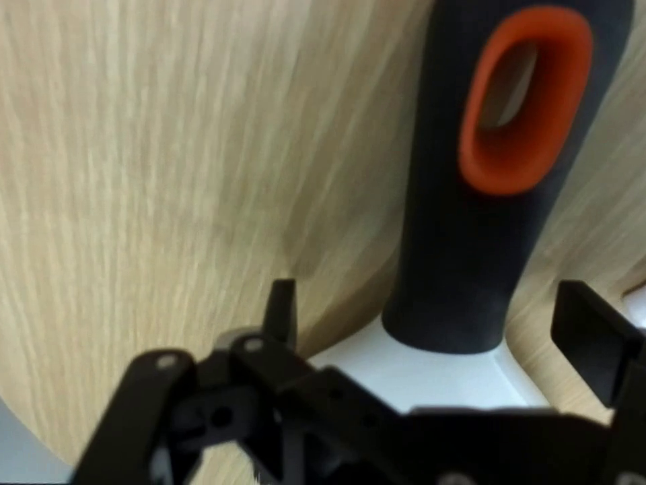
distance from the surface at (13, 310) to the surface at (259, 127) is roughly 6.5 inches
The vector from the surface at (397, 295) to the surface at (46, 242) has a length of 5.3 inches.
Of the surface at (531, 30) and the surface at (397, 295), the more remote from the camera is the surface at (397, 295).
